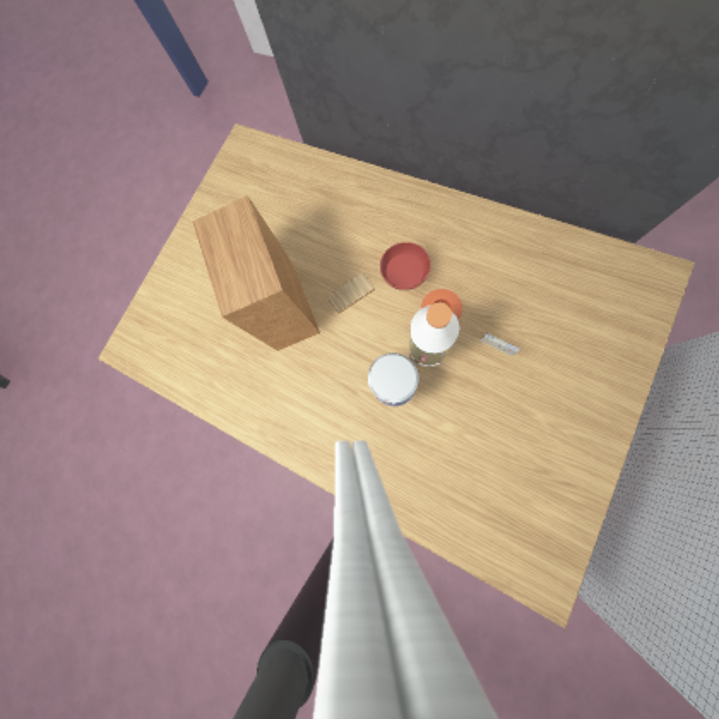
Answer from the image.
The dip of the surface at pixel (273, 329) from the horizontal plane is 90°.
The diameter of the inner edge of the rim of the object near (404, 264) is 3 inches.
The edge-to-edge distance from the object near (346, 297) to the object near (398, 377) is 5 inches.
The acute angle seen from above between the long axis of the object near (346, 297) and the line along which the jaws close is 31°.
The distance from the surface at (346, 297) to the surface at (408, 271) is 5 inches.
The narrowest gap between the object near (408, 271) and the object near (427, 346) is 3 inches.
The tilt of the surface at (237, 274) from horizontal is 0°.
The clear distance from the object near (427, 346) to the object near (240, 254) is 6 inches.
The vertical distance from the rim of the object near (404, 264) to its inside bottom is 1 inch.
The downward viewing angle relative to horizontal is 79°.
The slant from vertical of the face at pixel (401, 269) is 90°.
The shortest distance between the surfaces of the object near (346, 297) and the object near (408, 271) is 1 inch.
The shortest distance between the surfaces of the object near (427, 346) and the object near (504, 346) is 2 inches.
